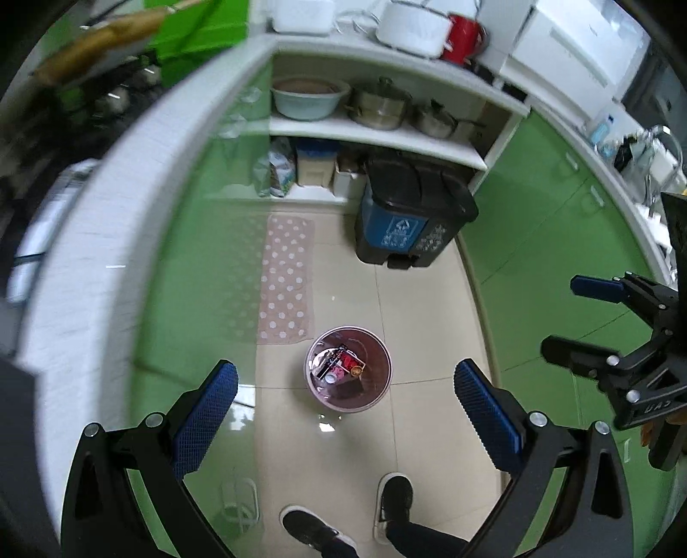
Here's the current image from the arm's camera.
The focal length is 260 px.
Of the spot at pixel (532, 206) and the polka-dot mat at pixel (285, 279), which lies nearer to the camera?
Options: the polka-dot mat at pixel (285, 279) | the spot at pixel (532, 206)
the spot at pixel (532, 206)
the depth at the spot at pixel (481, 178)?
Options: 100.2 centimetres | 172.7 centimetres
100.2 centimetres
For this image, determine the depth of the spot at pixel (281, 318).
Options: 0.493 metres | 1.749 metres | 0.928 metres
0.928 metres
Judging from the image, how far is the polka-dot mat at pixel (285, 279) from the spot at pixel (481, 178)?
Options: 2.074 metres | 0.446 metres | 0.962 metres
0.962 metres
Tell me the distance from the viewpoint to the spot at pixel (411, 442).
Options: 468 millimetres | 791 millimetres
791 millimetres
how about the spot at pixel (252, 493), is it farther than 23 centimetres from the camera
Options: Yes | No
Yes
